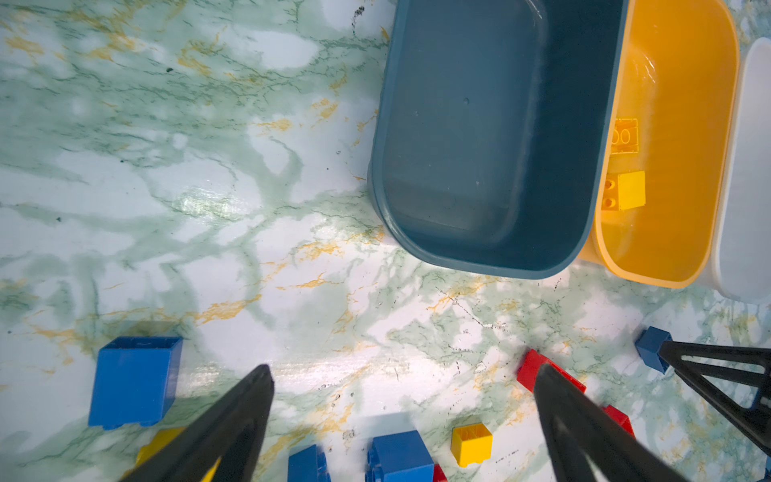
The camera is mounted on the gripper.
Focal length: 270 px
Operator: If I add a logo on one half, which half makes it overlap the square blue brick @ 137,362, right or left?
Robot: Left
Operator: Suppose the square blue brick @ 137,362 stays put and the yellow brick @ 472,437 gets nudged away from it. Seen from the camera, does the yellow brick @ 472,437 slide right or left?
Robot: Right
Operator: Suppose you tipped the photo onto its side so its top edge faced right. Which of the square blue brick @ 137,362 or the yellow brick @ 472,437 would sit nearer the left edge?
Robot: The yellow brick
Operator: If the photo were read like a map with north at the top, which of the yellow brick @ 472,437 or the square blue brick @ 137,362 would be further south?
Robot: The yellow brick
Operator: Stretching a string straight from the camera to each, which of the yellow brick @ 472,437 or the square blue brick @ 137,362 needs more string?
Robot: The yellow brick
